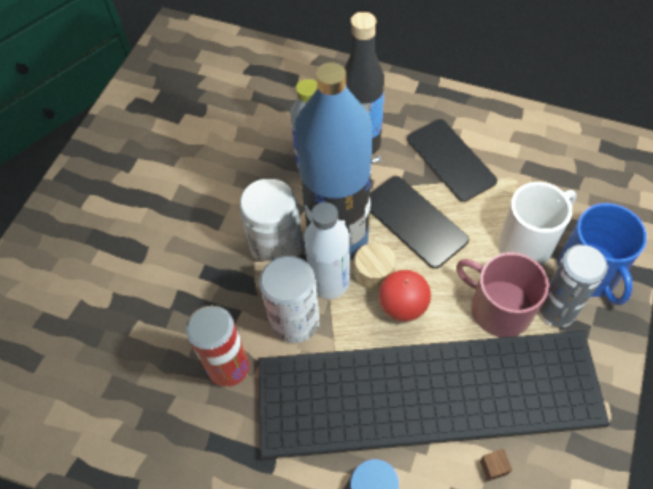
<question>Which is closest to the camera between the bottle at pixel x=366, y=73 and pixel x=229, y=143?</question>
<answer>bottle at pixel x=366, y=73</answer>
<question>Distance from the keyboard at pixel x=428, y=394 to the bottle at pixel x=366, y=73? I need it in cm. Number only.</question>
<answer>43</answer>
<question>Could you work out the distance between pixel x=286, y=321 and the cylinder at pixel x=374, y=265? I need it in cm. Number only.</question>
<answer>15</answer>
<question>Need depth of the cylinder at pixel x=374, y=265 from the camera. I need it in cm. Number only.</question>
<answer>88</answer>
